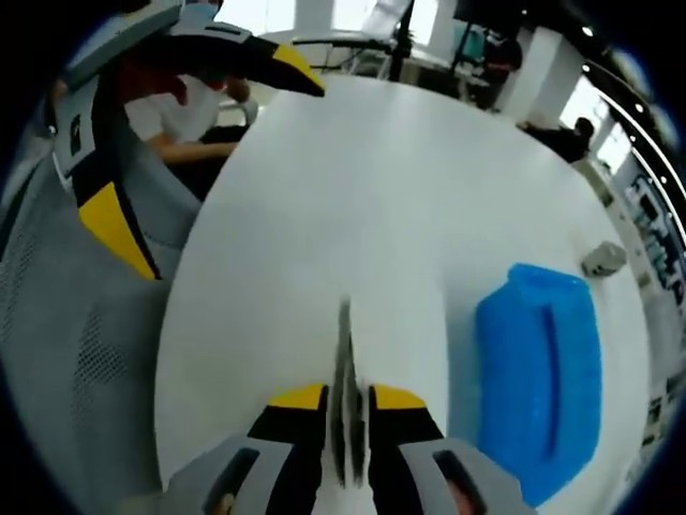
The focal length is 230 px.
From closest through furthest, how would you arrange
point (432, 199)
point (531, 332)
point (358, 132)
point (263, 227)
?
1. point (531, 332)
2. point (263, 227)
3. point (432, 199)
4. point (358, 132)

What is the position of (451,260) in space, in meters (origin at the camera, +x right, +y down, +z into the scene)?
(0.087, -0.011, 0.172)

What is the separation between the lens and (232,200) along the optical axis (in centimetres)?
17.7

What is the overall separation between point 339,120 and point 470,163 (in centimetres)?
18.7

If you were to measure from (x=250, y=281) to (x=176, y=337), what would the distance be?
7.0 centimetres

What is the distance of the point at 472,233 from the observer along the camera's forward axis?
18.9 cm

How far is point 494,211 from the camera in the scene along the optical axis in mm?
210

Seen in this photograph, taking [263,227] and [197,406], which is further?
[263,227]

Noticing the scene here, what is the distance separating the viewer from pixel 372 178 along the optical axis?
0.205 metres

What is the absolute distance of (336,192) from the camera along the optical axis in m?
0.191

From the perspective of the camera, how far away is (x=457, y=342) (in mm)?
142

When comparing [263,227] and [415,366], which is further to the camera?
[263,227]

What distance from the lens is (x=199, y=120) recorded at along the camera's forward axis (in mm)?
450

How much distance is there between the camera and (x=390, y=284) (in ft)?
0.514

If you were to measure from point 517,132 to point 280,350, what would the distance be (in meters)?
0.732

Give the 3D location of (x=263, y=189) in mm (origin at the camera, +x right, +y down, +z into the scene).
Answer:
(-75, -76, 186)

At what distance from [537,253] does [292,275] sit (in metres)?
0.263

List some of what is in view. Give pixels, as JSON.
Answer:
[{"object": "grey mesh chair", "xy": [64, 322]}]
